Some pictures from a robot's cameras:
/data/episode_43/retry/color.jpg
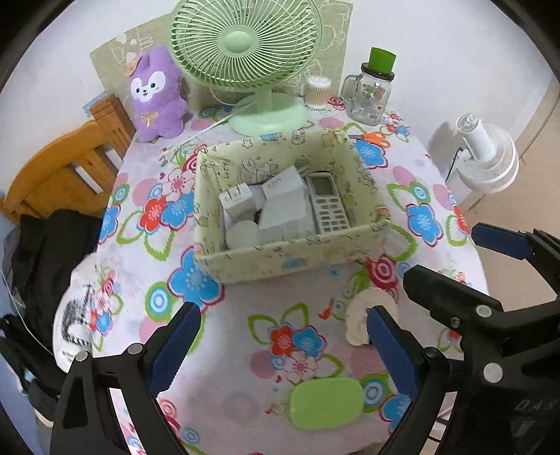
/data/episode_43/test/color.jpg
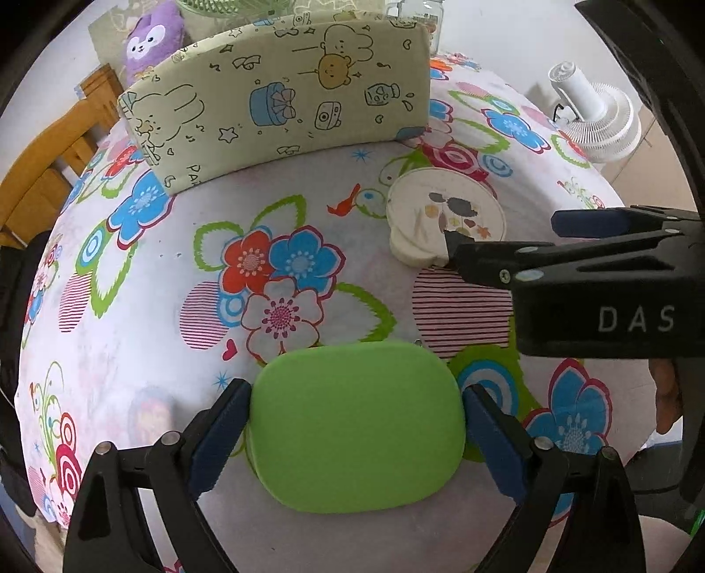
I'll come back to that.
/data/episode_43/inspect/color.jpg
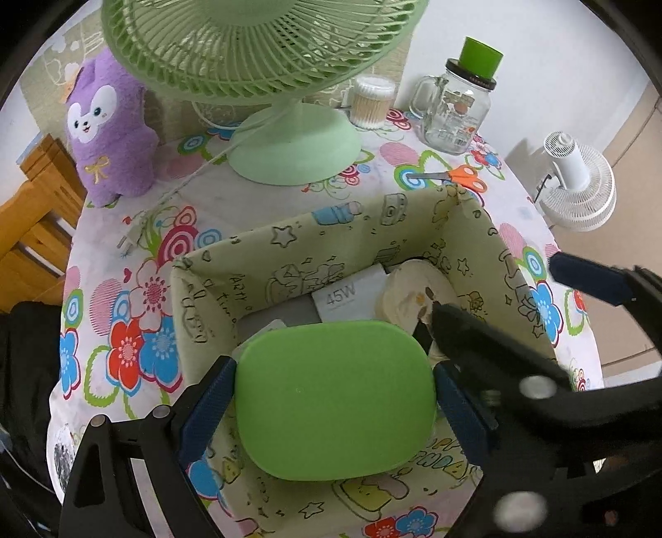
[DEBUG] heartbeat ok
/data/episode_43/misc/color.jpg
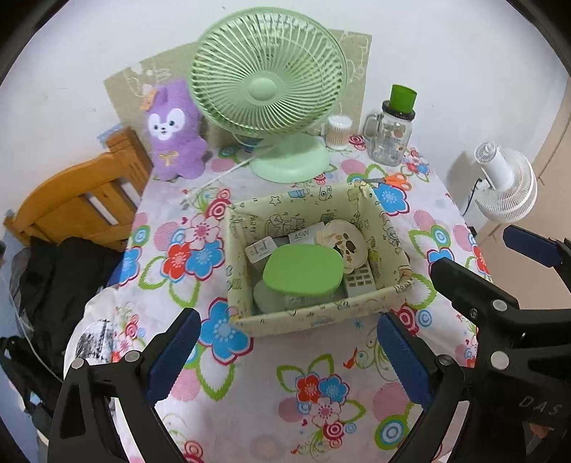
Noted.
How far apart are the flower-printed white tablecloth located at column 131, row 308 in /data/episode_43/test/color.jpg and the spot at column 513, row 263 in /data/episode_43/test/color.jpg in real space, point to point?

approx. 20.1 cm

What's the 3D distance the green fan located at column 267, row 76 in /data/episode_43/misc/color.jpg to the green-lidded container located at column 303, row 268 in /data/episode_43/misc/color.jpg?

approx. 23.5 cm

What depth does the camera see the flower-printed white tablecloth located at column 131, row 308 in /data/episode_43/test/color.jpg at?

approx. 12.8 cm

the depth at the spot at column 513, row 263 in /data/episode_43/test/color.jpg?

approx. 7.9 cm

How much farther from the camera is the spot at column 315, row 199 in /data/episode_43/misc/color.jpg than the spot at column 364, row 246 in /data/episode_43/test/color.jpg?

14.6 cm

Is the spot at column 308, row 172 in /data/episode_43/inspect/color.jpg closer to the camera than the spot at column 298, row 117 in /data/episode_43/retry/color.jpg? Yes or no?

yes

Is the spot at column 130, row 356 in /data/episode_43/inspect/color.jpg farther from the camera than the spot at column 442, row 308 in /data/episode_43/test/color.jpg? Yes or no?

yes

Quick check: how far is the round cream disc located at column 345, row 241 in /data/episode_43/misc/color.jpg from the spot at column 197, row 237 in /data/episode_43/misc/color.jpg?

approx. 24.6 cm

